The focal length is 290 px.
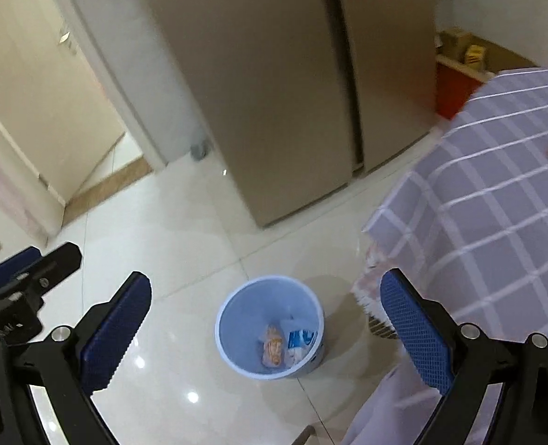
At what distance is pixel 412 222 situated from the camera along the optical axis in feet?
0.68

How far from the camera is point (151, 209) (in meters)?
1.32

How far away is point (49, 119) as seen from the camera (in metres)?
1.35

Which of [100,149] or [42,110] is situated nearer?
[42,110]

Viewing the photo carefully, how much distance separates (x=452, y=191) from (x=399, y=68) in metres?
0.88

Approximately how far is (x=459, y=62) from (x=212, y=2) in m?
1.05

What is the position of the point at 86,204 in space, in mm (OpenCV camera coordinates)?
(-1179, -83, 1517)

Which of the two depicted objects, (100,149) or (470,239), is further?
(100,149)

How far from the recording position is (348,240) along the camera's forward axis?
95.9 centimetres

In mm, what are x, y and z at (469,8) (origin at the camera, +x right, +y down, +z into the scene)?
(919, -946, 791)

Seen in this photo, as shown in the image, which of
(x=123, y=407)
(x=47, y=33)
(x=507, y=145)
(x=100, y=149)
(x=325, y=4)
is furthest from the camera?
(x=100, y=149)

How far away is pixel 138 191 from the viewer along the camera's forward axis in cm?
144.1

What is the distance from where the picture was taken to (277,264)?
974 millimetres

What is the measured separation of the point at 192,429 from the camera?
0.68 meters

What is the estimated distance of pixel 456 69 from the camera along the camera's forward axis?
88.8cm

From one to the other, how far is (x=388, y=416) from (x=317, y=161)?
89.1 cm

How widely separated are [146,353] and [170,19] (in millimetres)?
1017
